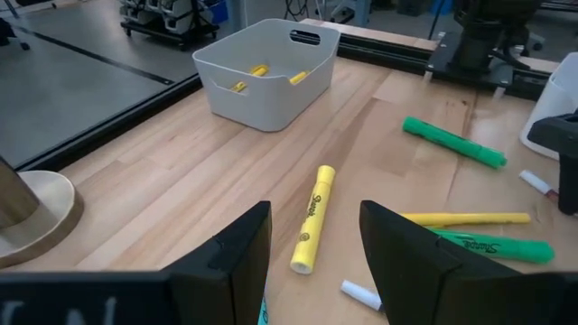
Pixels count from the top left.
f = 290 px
Q1. If I drew a straight line from the point at <61, 123> to the yellow marker at <312, 217>, how long would it be? A rough figure will do.
A1. ~2320 mm

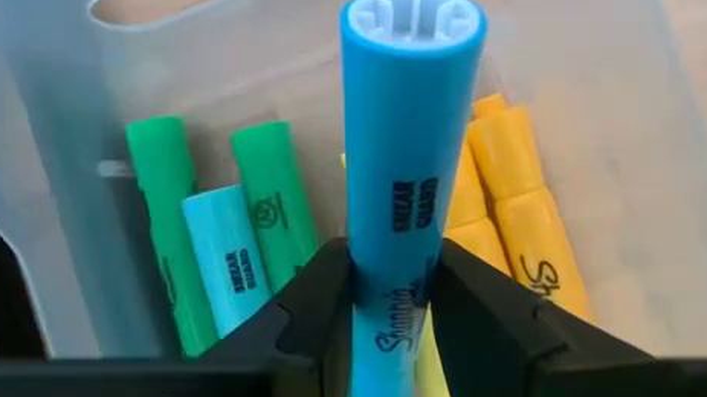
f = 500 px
Q2. If I drew a straight line from the point at <319, 37> to the light-blue highlighter marker at <402, 190>, how long would it be? A rough figure will do.
A2. ~104 mm

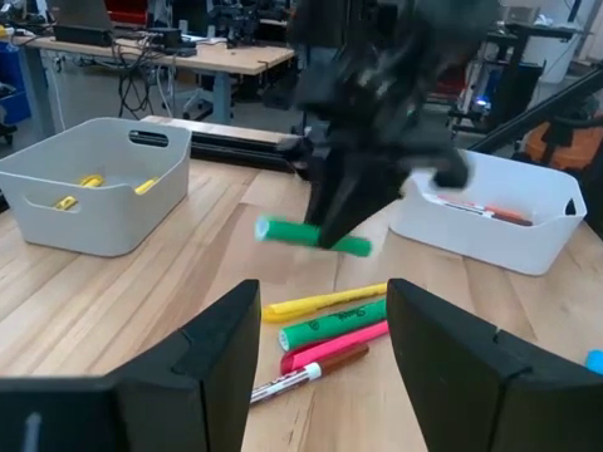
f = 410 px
Q3. If I drew a straight line from the point at <559, 239> to the green marker at <312, 236>, how long would it be? A rough figure will do.
A3. ~274 mm

